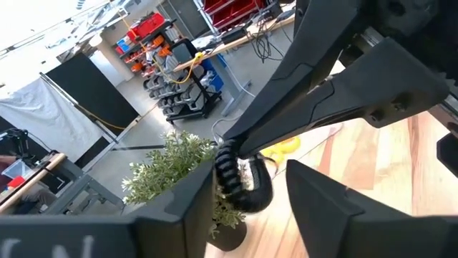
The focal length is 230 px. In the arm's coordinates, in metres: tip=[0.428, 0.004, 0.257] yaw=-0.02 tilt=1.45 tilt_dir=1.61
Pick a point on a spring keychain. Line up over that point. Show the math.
Spring keychain: pixel (240, 183)
Spot straight below the gripper: (252, 171)
Error right in the picture ≈ -0.003 m
Error up in the picture ≈ -0.013 m
Picture right, in the arm's axes = (cos(yaw), sin(yaw)) = (cos(-0.02), sin(-0.02)) = (1.000, -0.020)
Picture up, in the arm's axes = (-sin(yaw), cos(yaw)) = (0.020, 1.000)
Move = error right * picture right + error up * picture up = -0.003 * (1.000, -0.020) + (-0.013) * (0.020, 1.000) = (-0.003, -0.013) m
New position = tip + move = (0.428, 0.004) + (-0.003, -0.013) = (0.425, -0.009) m
Length of the move = sqrt((-0.003)^2 + (-0.013)^2) = 0.013 m
Lined up before the move (within 0.02 m)? 0.013 < 0.02, so yes
